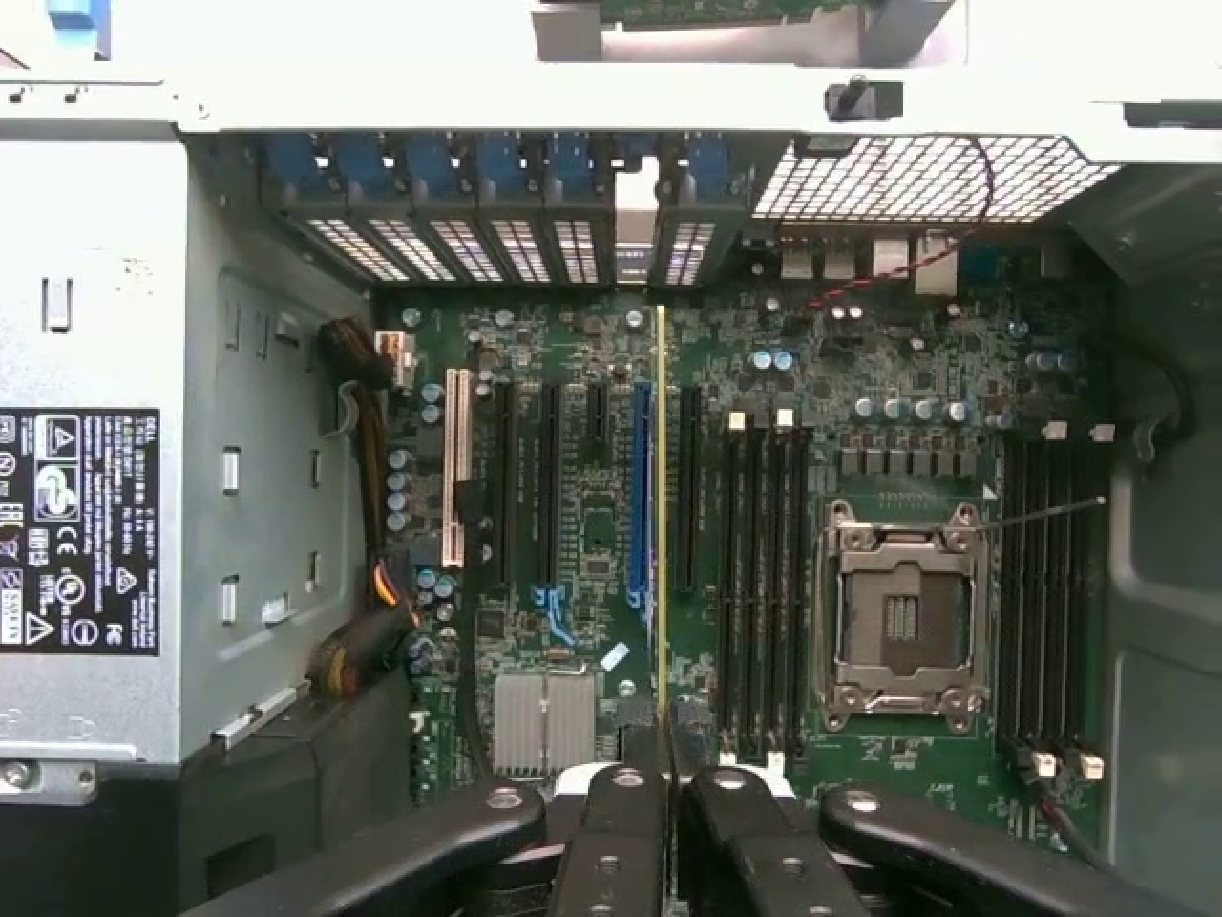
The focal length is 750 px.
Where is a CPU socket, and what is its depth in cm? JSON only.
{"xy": [902, 621], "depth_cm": 33.1}
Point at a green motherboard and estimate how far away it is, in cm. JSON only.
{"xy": [927, 421], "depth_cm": 33.1}
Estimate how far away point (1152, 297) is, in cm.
30.6
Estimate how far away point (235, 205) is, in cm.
21.6
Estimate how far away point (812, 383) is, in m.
0.33
